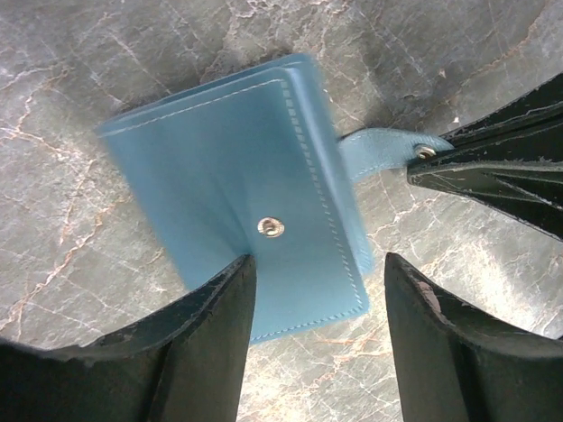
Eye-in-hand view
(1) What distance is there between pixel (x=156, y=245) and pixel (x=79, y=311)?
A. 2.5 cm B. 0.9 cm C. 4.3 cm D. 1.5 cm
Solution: C.
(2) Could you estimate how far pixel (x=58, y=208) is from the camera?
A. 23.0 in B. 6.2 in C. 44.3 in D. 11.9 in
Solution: B.
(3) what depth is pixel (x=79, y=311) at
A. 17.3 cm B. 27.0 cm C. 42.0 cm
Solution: A.
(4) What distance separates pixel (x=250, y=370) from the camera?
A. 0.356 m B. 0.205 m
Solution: B.
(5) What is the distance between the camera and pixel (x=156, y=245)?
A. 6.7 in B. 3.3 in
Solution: A.
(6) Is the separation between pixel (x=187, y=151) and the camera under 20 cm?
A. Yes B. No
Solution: A.
